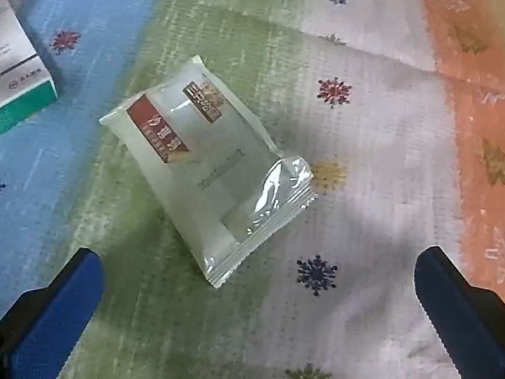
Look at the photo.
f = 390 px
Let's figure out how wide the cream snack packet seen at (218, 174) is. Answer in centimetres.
6cm.

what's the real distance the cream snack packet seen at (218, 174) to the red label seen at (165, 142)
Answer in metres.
0.03m.

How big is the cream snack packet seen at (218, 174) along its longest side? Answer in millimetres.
98mm.

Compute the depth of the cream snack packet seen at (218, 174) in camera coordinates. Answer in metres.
0.19m.

